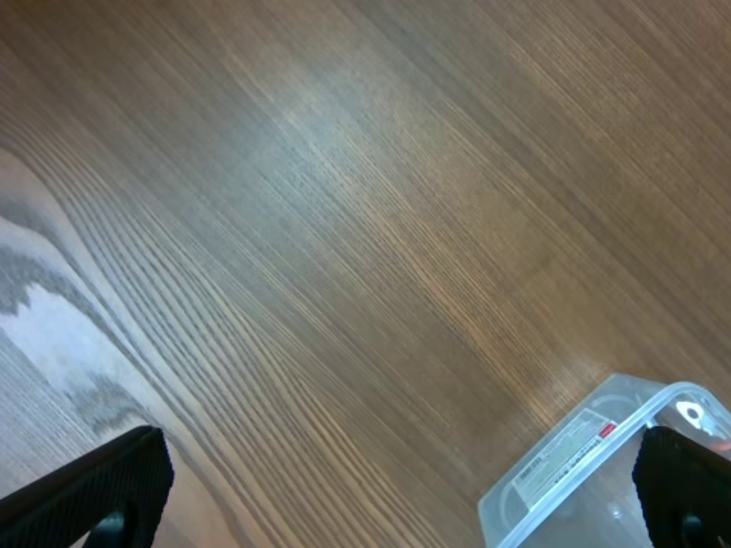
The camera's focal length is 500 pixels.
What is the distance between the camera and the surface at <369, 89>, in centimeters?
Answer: 40.5 cm or so.
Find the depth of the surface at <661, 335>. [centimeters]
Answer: Looks like 38.6 cm.
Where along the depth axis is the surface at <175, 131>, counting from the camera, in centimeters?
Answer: Close to 41.2 cm.
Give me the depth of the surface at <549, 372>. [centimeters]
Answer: It's about 39.0 cm away.
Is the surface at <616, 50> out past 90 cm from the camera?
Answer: nope
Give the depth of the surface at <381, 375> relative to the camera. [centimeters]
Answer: Its depth is about 39.7 cm.
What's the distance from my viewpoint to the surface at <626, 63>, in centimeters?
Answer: I'd say 39.4 cm.
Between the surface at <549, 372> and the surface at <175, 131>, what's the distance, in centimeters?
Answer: 35.9 cm
